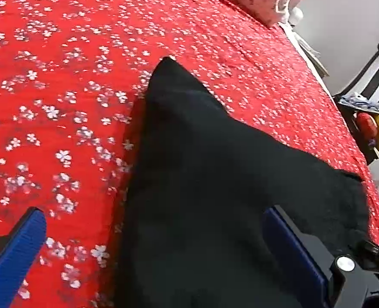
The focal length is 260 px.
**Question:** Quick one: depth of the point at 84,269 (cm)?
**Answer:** Maybe 13.1 centimetres.

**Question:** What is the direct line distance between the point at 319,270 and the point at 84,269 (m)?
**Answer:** roughly 0.120 metres

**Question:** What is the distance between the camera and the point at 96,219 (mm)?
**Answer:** I'd estimate 154 millimetres.

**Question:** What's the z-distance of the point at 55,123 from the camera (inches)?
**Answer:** The camera is 6.8 inches from the point at 55,123.

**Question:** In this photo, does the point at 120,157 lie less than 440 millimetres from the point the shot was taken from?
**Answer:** yes

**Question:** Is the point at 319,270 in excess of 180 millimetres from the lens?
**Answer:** no

